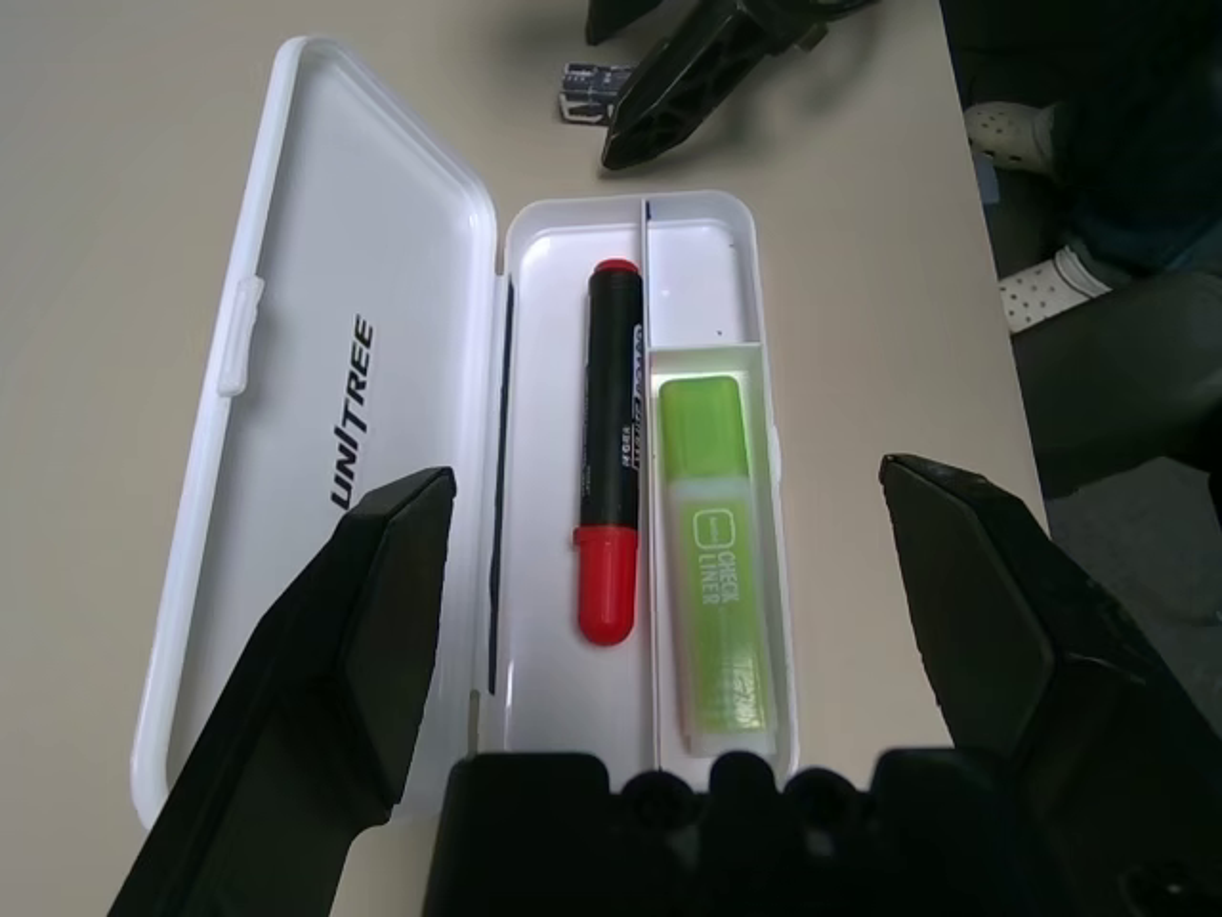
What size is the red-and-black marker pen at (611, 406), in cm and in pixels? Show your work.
Physical span ≈ 12.5 cm
Edges: (602, 644), (617, 261)
Apparent span = √((617 − 602)² + (644 − 261)²) = 383 px
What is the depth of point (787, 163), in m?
0.290
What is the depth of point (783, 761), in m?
0.209
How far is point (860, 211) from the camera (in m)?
0.279
